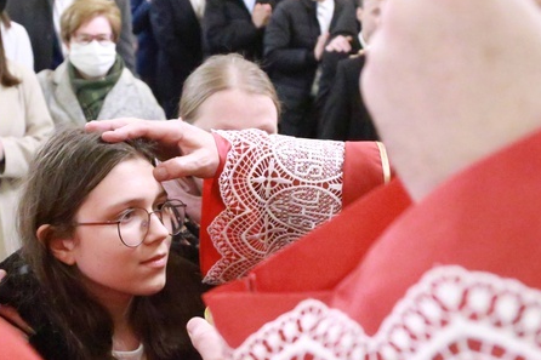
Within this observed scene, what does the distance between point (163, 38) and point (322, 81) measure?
46.6 inches

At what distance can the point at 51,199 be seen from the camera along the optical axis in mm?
1473

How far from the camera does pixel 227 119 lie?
203 cm

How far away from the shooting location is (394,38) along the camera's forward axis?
43 cm

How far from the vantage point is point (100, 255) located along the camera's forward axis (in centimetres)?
143

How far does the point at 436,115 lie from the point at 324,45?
12.1 ft

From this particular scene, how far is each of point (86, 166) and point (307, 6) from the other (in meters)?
3.15

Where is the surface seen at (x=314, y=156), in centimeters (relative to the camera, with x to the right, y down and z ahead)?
(7, -4, 120)

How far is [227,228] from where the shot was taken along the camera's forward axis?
3.78ft

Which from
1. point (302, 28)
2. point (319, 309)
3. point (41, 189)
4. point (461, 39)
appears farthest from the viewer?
point (302, 28)

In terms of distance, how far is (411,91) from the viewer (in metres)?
0.43

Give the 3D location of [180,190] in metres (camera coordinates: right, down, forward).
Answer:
(-0.23, 0.03, 1.74)

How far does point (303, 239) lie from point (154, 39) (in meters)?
4.15

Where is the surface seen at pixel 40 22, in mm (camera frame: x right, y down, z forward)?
(-1192, -820, 3569)

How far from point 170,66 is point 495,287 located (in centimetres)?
407

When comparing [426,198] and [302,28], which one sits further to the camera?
[302,28]

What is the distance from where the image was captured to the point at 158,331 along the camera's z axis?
4.89 feet

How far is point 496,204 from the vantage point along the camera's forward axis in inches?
16.6

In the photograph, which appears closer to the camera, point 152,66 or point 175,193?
point 175,193

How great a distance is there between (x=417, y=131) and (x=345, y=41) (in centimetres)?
329

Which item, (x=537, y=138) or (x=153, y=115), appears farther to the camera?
(x=153, y=115)

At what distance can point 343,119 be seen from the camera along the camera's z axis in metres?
3.08

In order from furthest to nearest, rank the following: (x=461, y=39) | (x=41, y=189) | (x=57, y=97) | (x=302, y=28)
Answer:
(x=302, y=28) > (x=57, y=97) > (x=41, y=189) > (x=461, y=39)
